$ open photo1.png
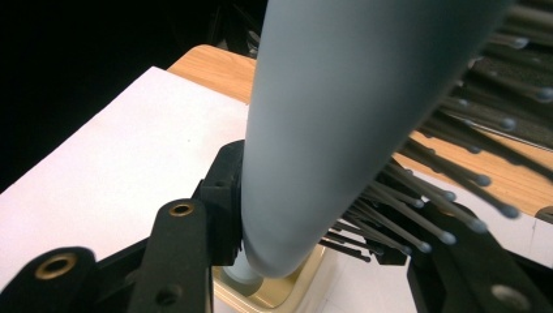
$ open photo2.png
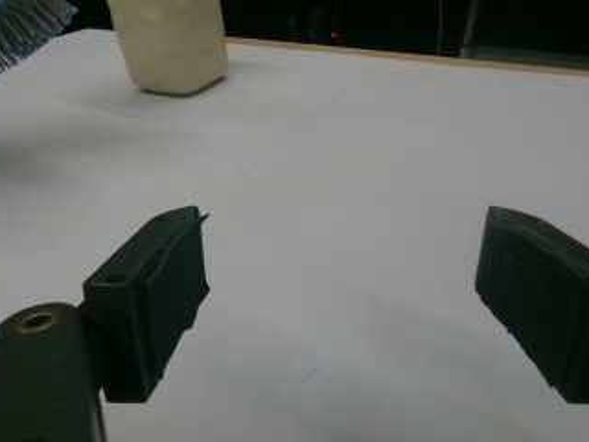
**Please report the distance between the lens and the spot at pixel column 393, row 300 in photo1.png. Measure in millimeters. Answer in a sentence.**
It's about 223 mm away.

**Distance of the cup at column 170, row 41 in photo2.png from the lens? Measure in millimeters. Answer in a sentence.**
Its depth is about 350 mm.

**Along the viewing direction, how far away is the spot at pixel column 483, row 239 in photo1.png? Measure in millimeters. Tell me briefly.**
63 mm or so.

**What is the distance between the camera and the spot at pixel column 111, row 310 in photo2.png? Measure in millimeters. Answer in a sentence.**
The spot at pixel column 111, row 310 in photo2.png sits about 66 mm away.

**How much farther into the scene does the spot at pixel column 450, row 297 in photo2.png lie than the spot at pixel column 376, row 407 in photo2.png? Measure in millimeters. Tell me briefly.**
35 mm behind.

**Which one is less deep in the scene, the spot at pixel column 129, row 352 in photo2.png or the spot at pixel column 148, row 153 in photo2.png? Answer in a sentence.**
It looks like the spot at pixel column 129, row 352 in photo2.png is nearer.

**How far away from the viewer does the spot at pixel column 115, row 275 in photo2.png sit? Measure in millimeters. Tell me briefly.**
68 mm from the camera.

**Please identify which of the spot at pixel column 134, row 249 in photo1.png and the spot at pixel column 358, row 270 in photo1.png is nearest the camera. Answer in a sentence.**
The spot at pixel column 134, row 249 in photo1.png is the nearer one.

